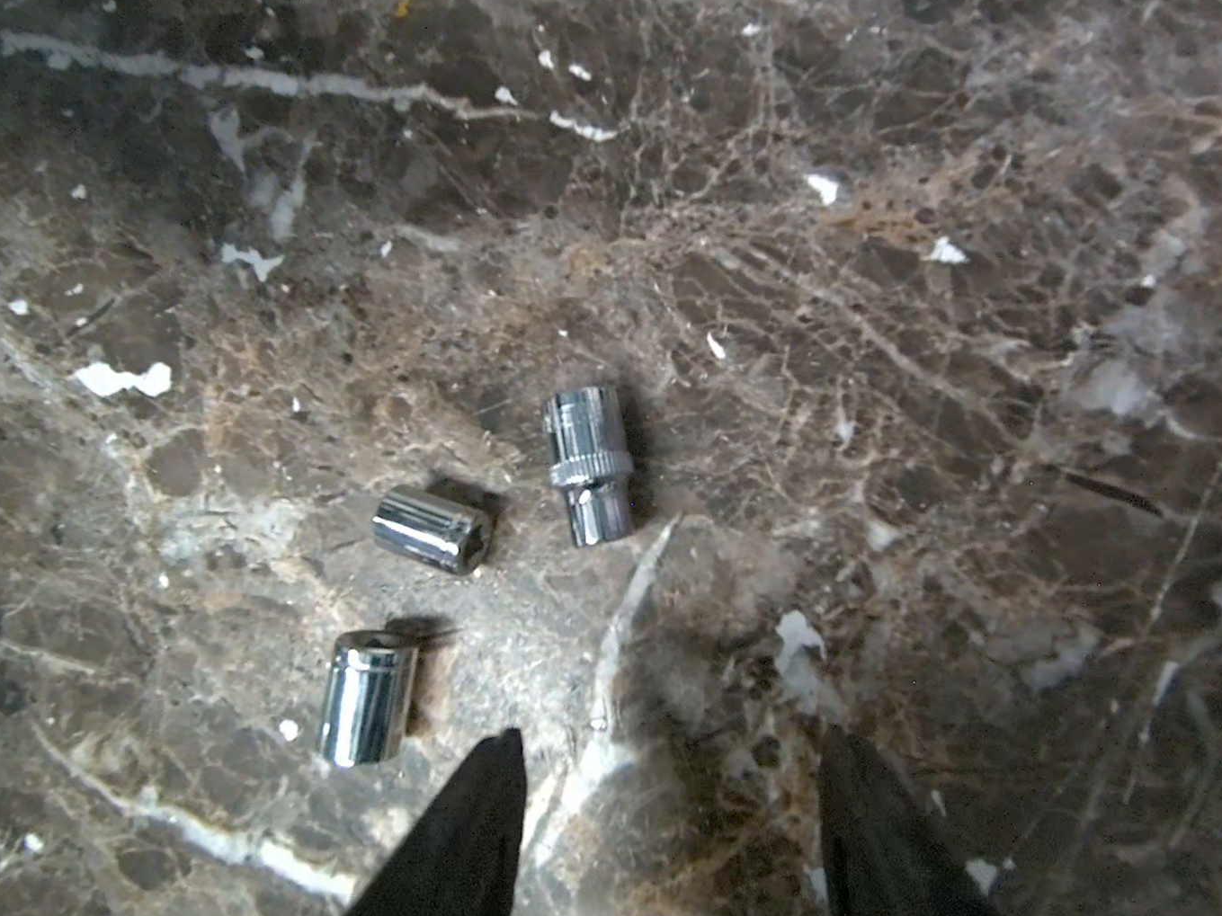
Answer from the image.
<question>Report the depth value at the stubby chrome steel socket at 584,423. Give it in mm.</question>
<answer>Roughly 119 mm.</answer>
<question>Before I do anything, I need to know how wide the stubby chrome steel socket at 584,423 is. Give it in mm.</question>
<answer>Roughly 16 mm.</answer>
